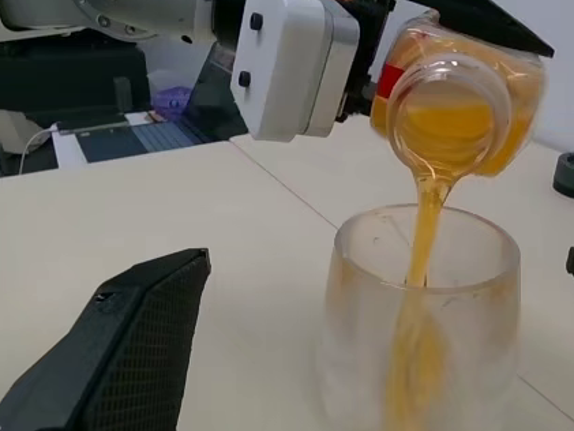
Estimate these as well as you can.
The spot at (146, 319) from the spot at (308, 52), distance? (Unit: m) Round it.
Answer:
~0.13 metres.
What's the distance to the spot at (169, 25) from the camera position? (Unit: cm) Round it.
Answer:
~23 centimetres.
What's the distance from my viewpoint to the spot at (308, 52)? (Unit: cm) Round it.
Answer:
~18 centimetres.
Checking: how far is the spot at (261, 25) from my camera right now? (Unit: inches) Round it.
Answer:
~7 inches.
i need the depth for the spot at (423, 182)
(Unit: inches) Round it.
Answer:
~8 inches.
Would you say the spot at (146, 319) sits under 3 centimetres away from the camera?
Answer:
No.
